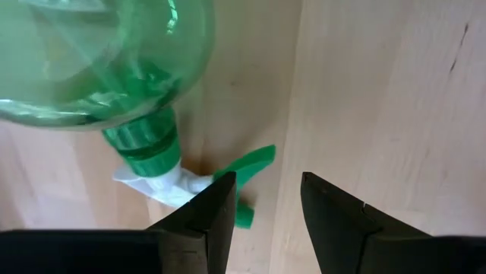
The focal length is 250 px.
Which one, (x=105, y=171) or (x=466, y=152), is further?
(x=105, y=171)

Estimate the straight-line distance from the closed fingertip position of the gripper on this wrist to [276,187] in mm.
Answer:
49

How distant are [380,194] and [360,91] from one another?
0.216ft

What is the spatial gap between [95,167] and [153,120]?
85 millimetres

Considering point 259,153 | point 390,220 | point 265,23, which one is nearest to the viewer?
point 390,220

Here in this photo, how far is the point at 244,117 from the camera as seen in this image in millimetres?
139

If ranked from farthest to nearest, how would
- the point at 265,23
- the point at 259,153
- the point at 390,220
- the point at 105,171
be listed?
the point at 105,171 > the point at 259,153 > the point at 265,23 > the point at 390,220

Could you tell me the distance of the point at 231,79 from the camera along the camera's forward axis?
131mm

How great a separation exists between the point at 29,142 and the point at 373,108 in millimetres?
219

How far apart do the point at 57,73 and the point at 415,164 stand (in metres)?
0.204

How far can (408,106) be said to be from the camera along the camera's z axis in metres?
0.124

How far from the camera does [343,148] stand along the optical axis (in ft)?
0.455

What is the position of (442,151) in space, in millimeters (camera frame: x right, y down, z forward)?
(107, 7, 132)

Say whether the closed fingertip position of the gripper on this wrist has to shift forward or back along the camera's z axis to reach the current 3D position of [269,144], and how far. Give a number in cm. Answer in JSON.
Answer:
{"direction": "forward", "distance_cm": 3.4}

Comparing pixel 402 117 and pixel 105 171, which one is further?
pixel 105 171

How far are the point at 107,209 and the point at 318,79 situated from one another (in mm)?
174

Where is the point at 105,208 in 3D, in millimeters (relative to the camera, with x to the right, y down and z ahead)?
(-106, 52, 184)

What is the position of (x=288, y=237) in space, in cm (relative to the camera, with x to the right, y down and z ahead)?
(3.0, 6.9, 17.2)

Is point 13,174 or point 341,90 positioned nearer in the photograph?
point 341,90

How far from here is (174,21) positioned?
121 millimetres

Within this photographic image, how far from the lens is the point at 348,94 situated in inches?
4.96

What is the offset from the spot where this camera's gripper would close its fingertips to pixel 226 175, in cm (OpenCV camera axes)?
(-1.8, -0.4, -1.0)

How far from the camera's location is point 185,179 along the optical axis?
0.144 m

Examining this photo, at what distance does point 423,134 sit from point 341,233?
0.095 m

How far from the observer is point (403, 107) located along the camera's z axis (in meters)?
0.125

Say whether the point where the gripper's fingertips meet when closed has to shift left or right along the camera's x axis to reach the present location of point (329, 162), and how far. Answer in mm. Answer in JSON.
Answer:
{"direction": "right", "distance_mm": 39}

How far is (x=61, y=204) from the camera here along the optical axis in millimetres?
188
